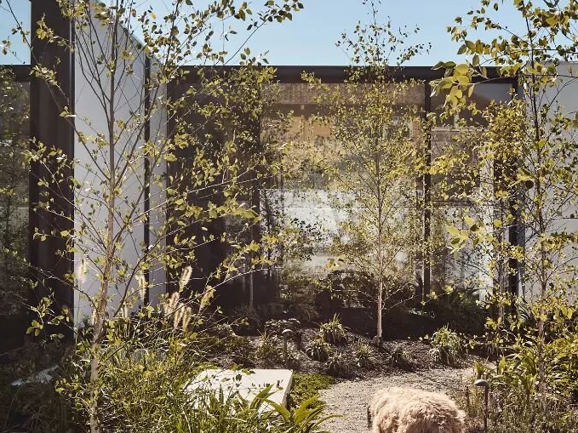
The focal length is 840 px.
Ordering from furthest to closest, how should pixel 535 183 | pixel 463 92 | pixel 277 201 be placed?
pixel 277 201 > pixel 535 183 > pixel 463 92

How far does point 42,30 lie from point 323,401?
418cm

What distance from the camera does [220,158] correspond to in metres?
5.79

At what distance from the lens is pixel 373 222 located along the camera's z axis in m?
12.0

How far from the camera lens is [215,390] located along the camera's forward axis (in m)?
6.29

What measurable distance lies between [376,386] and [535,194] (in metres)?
3.17

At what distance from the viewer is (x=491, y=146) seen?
6891 mm

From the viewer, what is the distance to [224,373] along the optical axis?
7423mm

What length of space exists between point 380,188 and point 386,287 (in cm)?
143

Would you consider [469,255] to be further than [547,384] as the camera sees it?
Yes

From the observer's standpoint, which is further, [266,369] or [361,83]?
[361,83]

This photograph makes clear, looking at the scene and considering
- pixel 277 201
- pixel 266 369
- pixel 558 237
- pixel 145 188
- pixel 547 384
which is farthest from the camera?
pixel 277 201

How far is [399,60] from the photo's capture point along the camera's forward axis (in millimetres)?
12414

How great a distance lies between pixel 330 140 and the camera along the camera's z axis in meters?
12.8

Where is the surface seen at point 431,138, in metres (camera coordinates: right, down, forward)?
(2.10, -1.16, 12.18)

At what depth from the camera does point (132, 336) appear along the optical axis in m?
6.78

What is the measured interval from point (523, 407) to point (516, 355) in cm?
88

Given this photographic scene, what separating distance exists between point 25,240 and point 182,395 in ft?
12.6

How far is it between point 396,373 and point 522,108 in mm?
3957

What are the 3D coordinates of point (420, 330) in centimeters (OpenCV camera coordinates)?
(188, 161, 1186)

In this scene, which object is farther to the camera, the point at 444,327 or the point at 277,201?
the point at 277,201

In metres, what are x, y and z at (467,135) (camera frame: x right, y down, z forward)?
(2.56, -1.16, 11.77)

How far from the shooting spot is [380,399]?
5.56 metres
